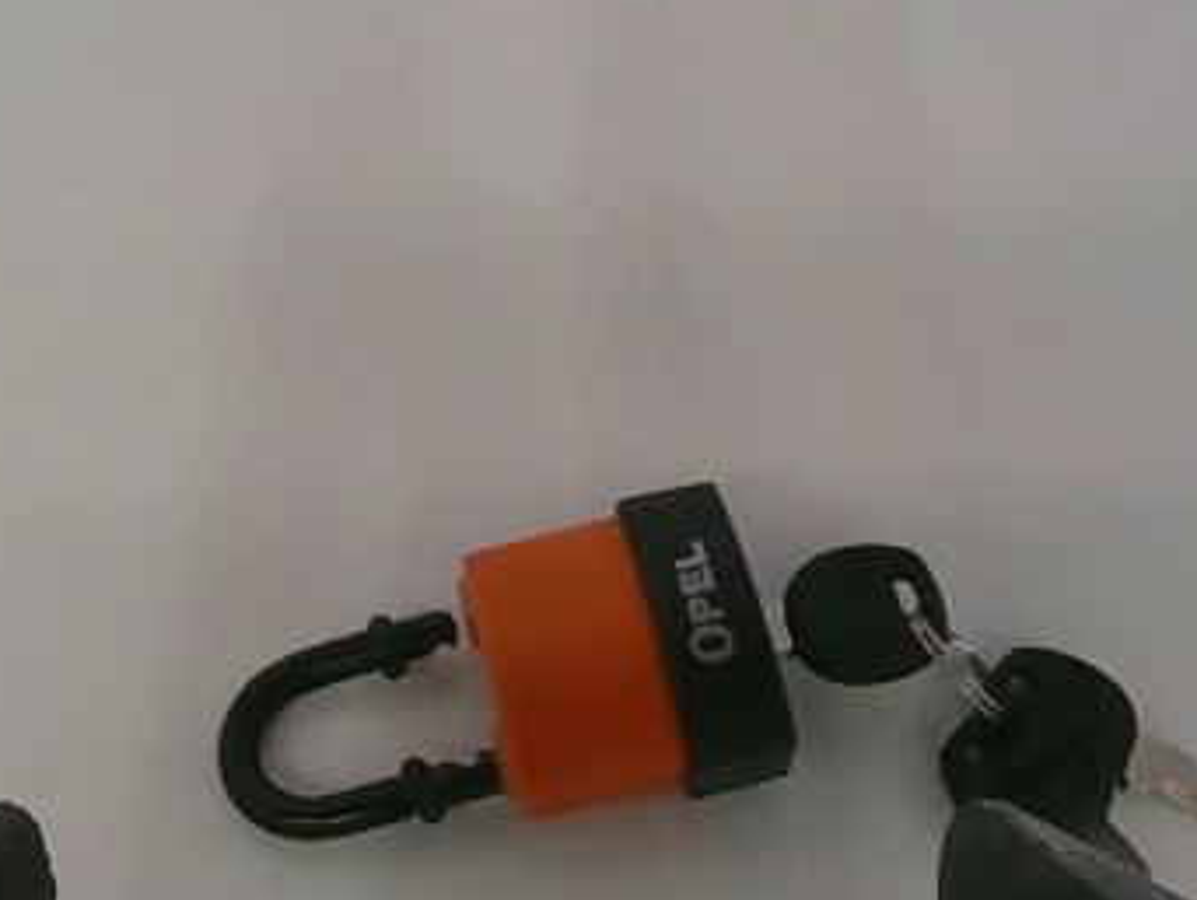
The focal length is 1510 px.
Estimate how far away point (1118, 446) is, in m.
0.266
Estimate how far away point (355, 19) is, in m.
0.320
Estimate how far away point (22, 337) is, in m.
0.279
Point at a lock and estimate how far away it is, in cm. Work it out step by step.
Pixel: (607, 604)
Edges: (464, 557), (520, 810)
Size in the image = √((520 − 464)² + (810 − 557)²) = 259 px
Physical size ≈ 4.0 cm
Distance = focal length × physical size / size in the image = 1510 × 4.0 / 259 = 23.3 cm
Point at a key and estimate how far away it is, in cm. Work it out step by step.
Pixel: (866, 600)
Edges: (787, 629), (942, 601)
Size in the image = √((942 − 787)² + (629 − 601)²) = 158 px
Physical size ≈ 2.5 cm
Distance = focal length × physical size / size in the image = 1510 × 2.5 / 158 = 23.9 cm
